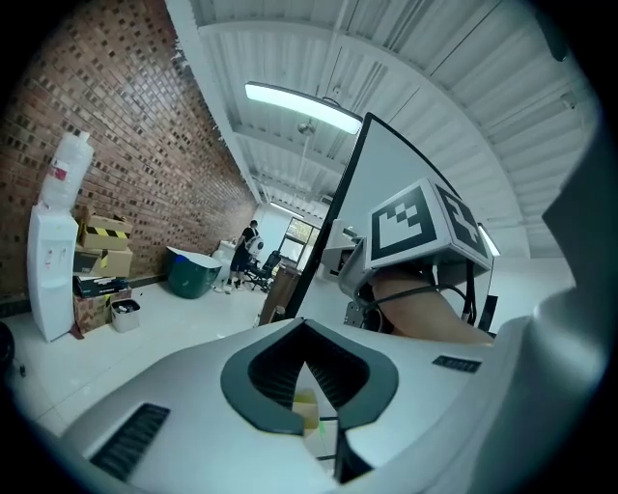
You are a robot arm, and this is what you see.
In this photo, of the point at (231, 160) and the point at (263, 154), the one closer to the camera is the point at (231, 160).
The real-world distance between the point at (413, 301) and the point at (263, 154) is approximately 3.53 metres.
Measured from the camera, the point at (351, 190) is 0.32 metres away.
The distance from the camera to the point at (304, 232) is 5.20 metres.
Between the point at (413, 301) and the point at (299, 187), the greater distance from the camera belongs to the point at (299, 187).
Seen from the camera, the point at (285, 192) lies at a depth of 3.88 metres.
